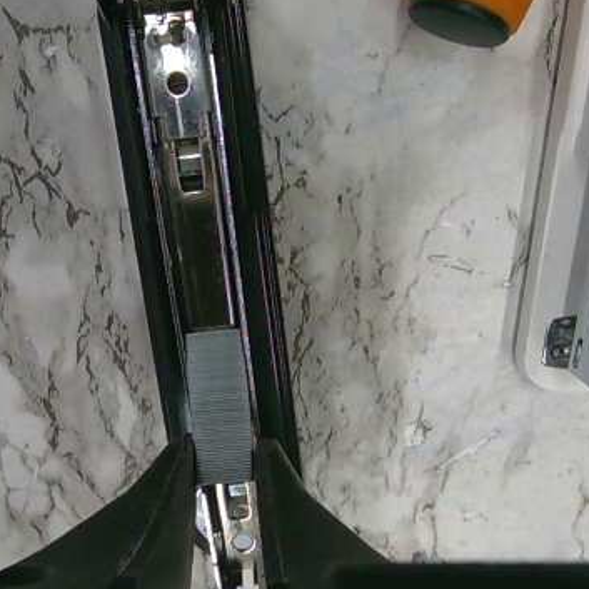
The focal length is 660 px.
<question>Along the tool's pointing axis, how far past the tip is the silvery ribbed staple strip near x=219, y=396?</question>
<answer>approximately 6 mm</answer>
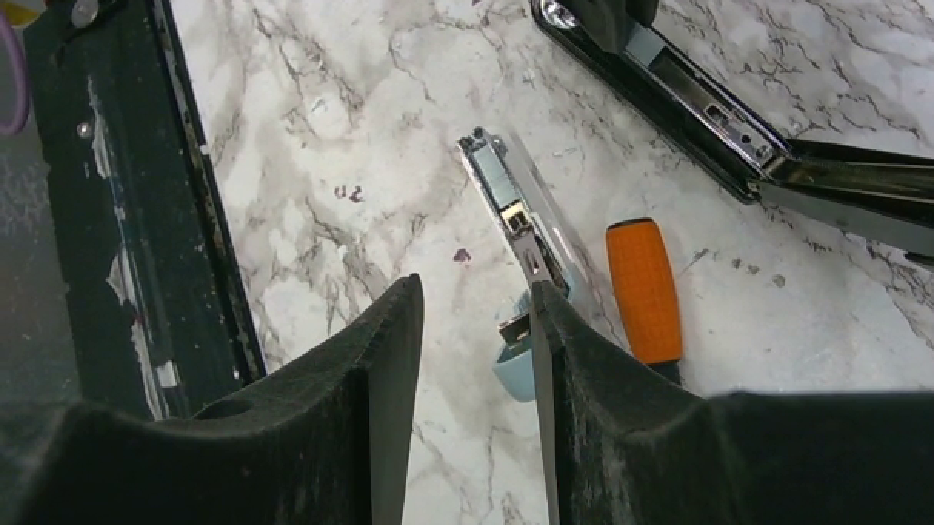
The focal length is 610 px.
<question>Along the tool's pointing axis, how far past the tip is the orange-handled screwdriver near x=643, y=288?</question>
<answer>approximately 64 mm</answer>
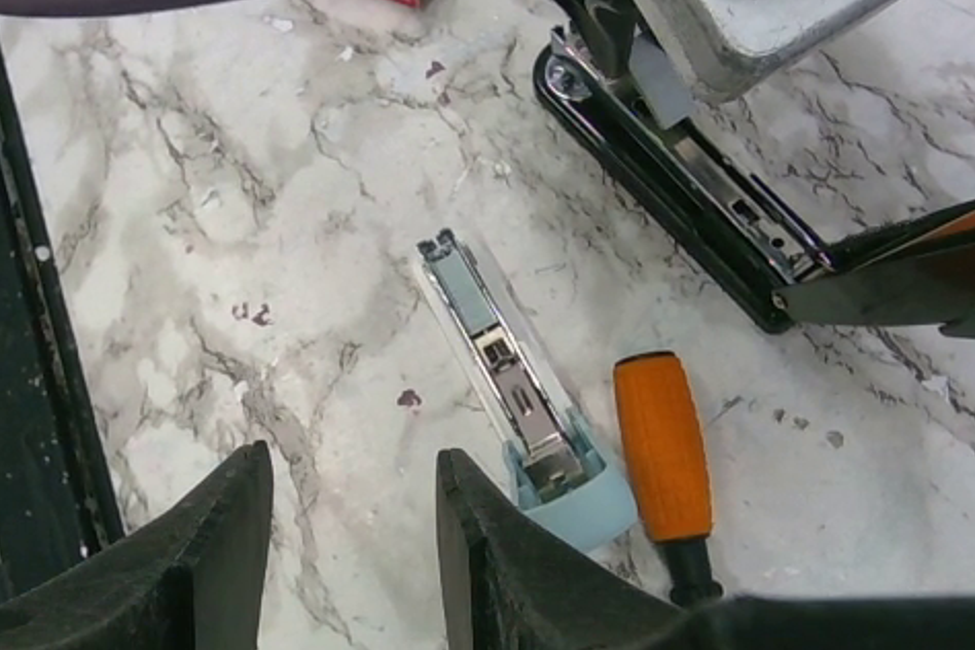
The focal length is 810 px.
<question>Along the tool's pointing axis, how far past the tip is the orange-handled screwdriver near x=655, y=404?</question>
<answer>approximately 85 mm</answer>
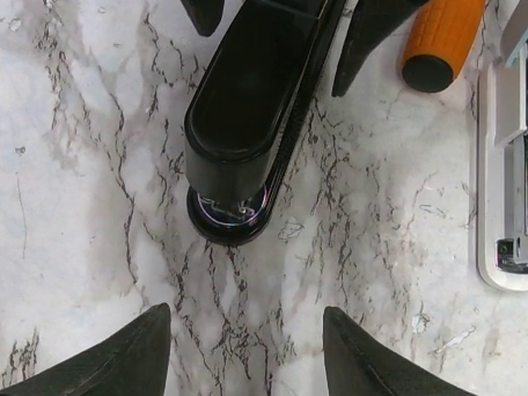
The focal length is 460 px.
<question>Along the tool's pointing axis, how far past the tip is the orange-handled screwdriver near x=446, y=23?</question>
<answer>approximately 112 mm</answer>
